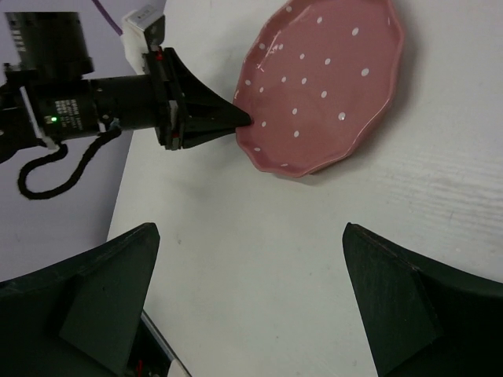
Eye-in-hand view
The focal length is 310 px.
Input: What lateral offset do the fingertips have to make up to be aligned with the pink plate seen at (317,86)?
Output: right by 2.5 in
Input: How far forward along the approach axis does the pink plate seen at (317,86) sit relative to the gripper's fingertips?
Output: about 7.3 in
